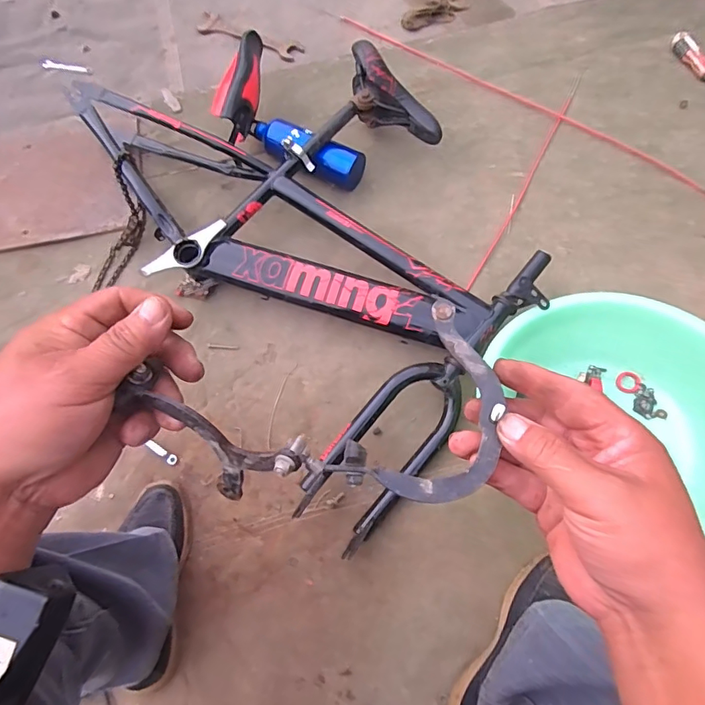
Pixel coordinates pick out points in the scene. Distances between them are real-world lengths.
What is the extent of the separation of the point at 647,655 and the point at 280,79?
3.566 feet

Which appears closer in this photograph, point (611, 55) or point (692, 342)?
point (692, 342)

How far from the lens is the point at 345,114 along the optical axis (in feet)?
2.781

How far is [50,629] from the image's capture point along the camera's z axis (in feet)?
0.732

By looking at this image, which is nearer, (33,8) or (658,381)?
(658,381)

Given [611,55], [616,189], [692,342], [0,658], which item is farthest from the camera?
[611,55]

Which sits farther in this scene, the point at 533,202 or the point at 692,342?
the point at 533,202

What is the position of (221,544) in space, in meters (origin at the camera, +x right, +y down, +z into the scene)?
(-0.197, 0.290, 0.727)

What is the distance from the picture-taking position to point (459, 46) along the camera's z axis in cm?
101.1

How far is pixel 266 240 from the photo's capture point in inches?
35.41

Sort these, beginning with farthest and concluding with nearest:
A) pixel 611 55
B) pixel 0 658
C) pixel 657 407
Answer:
pixel 611 55 > pixel 657 407 > pixel 0 658

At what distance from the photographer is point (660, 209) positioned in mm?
878

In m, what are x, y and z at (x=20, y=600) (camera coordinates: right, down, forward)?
(-0.148, 0.111, 0.216)

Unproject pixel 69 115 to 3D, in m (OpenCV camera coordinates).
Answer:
(-0.566, -0.475, 0.968)

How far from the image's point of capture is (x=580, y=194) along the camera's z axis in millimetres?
885

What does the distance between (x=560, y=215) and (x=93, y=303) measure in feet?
2.724

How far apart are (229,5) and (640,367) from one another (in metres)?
1.101

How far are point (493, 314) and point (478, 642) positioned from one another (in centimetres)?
46.8

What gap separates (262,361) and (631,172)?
2.483 ft

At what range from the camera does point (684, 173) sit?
899 millimetres

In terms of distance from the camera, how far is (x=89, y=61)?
3.317 feet

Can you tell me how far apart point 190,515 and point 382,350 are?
39.9cm

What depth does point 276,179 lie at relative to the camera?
0.822 metres
